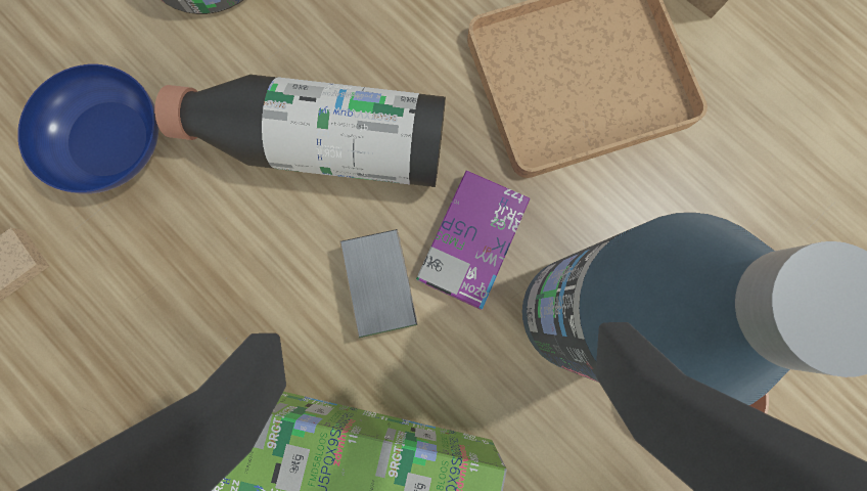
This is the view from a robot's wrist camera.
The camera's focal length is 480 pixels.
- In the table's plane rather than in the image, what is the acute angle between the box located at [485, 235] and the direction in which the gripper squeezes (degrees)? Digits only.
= 64
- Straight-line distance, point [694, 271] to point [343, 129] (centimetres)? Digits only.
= 18
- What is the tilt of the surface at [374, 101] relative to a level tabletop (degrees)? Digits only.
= 22
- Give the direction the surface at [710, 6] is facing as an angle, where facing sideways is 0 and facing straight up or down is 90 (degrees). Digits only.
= 0
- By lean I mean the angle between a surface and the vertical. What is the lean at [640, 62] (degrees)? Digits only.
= 90
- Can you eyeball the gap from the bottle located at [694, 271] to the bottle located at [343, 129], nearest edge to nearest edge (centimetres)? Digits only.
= 8
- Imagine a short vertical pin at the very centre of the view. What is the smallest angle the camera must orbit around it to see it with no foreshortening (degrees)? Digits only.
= 81
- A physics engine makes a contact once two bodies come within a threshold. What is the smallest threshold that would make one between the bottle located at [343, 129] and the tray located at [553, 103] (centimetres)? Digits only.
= 3
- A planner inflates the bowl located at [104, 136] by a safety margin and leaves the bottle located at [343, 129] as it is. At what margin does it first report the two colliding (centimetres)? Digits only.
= 1
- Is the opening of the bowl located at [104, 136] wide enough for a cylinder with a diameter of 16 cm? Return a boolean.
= False
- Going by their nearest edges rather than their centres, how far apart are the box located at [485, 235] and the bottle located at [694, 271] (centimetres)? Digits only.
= 2
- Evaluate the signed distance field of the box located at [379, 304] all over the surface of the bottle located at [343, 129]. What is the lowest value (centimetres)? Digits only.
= 3
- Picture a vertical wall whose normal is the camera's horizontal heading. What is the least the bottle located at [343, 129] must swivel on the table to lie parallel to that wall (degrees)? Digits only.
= 7
